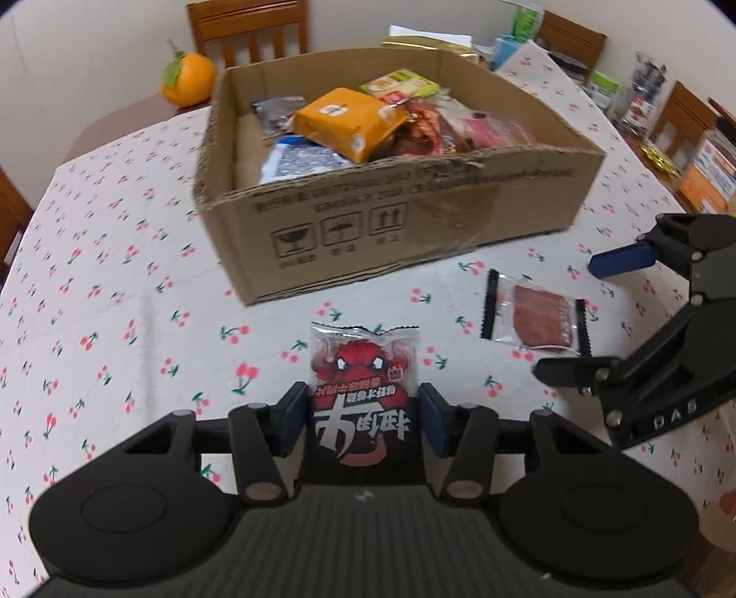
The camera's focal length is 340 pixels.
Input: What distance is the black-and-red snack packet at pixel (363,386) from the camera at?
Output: 14.5 centimeters
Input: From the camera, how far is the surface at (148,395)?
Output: 15.8 centimeters
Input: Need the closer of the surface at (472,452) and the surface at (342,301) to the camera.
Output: The surface at (472,452)
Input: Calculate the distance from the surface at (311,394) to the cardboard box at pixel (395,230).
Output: 9.4 centimeters
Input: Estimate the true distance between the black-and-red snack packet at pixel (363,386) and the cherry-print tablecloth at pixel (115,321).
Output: 17.0 centimeters
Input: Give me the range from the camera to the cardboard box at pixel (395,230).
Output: 17.7 centimeters
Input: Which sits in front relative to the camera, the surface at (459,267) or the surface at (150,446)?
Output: The surface at (150,446)
